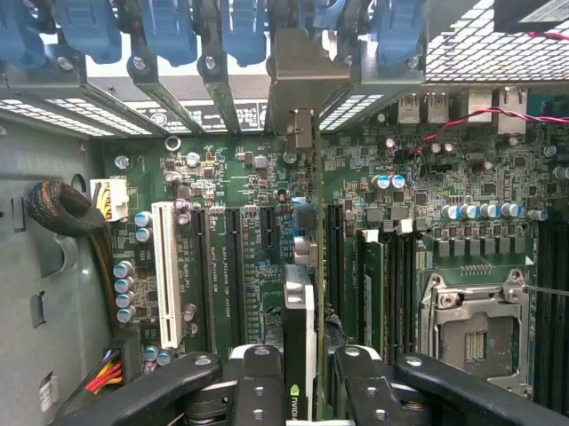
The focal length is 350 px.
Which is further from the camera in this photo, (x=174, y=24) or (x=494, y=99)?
(x=494, y=99)

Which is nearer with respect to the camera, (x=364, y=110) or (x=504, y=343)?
(x=364, y=110)

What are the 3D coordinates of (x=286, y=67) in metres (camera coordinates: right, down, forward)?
(0.001, -0.044, 0.104)

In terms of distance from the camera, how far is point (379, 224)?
220 millimetres

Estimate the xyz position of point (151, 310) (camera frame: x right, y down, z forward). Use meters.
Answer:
(-0.082, 0.058, 0.215)

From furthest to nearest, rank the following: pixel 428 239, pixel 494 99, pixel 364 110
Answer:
pixel 428 239 > pixel 494 99 > pixel 364 110

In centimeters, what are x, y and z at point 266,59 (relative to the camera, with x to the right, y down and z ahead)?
(-0.5, -4.6, 10.3)

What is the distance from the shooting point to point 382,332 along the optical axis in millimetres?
207

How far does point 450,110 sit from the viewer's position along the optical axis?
0.683 feet

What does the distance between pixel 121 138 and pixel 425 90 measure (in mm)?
177

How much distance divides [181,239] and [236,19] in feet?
0.488

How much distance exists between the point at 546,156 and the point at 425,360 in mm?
200

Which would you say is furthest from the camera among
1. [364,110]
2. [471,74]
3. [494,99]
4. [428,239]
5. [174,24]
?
[428,239]

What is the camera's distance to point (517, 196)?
0.746 ft

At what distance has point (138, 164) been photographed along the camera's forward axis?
0.681ft

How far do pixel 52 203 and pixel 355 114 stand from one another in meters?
0.136

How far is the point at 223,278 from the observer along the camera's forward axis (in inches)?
8.55

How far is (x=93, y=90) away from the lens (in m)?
0.108

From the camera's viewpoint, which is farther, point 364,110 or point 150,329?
point 150,329

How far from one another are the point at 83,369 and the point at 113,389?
0.020m

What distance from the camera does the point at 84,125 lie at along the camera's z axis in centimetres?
16.2

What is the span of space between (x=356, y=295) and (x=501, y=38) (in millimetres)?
155

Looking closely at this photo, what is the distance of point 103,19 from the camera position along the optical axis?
0.086 m
